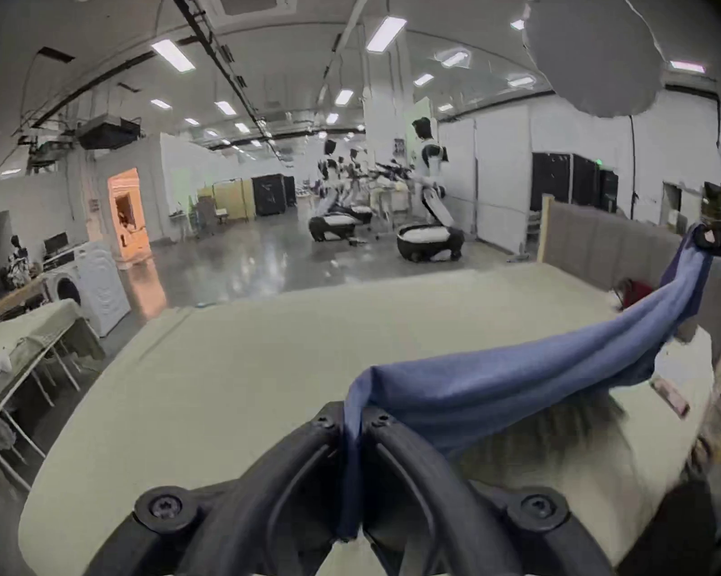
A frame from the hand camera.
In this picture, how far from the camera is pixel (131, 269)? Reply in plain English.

The depth is 3.67 m.

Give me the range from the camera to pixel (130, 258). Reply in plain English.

It's 4.60 m away.

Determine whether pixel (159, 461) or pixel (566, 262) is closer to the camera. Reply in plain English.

Pixel (159, 461), it seems.

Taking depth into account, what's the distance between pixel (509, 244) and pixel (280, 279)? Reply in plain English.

Straight line: 2.70 m.

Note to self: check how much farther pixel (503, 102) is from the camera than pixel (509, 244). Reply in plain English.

Around 3.36 m, I think.

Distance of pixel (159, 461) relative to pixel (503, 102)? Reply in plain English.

About 10.09 m.

